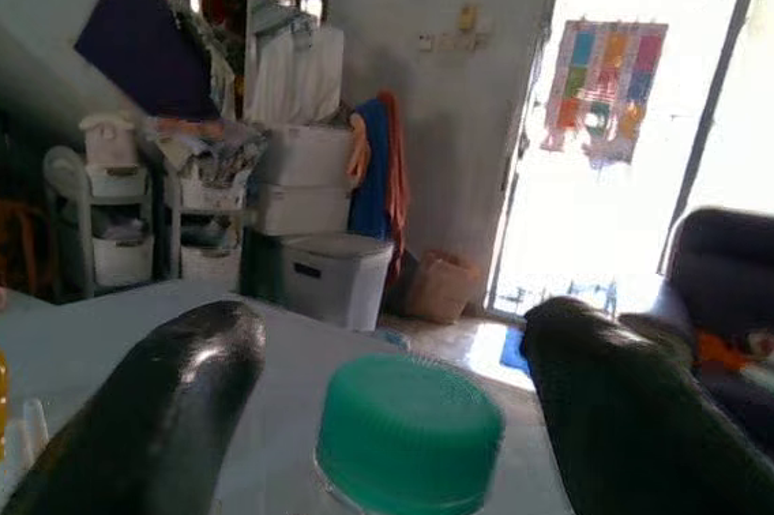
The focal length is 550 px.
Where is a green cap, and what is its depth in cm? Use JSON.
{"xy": [409, 442], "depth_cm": 8.2}
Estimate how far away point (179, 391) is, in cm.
6.3
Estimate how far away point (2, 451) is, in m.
0.206
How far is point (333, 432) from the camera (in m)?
0.089
